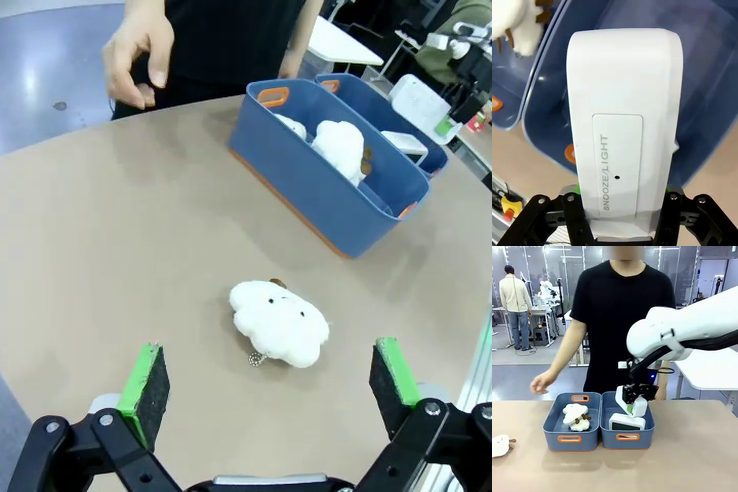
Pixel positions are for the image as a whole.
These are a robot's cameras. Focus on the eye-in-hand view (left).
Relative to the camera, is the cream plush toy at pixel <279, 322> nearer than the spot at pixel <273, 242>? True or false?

True.

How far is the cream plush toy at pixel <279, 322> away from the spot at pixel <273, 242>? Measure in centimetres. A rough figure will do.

15 centimetres.

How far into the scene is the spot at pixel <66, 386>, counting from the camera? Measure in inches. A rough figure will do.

10 inches.

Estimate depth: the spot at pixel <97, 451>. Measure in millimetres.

87 millimetres.

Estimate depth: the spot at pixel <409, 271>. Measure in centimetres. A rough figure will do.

53 centimetres.

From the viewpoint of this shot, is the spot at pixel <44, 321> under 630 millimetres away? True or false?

True.

